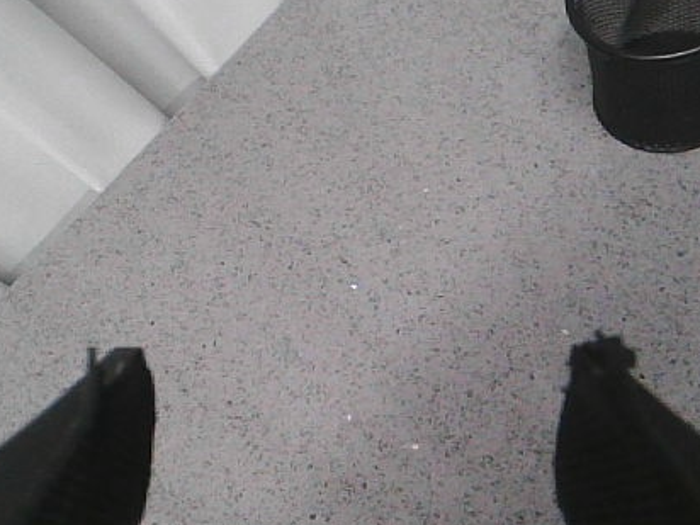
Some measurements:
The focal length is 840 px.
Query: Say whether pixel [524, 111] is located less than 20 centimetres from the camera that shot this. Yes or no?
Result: no
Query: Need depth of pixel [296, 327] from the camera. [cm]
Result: approx. 49.3 centimetres
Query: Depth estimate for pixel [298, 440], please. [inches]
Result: approx. 18.3 inches
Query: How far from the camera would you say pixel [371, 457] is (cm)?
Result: approx. 44.9 centimetres
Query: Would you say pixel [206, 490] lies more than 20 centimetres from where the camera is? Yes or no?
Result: yes
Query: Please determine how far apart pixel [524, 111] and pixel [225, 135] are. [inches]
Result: approx. 8.0 inches
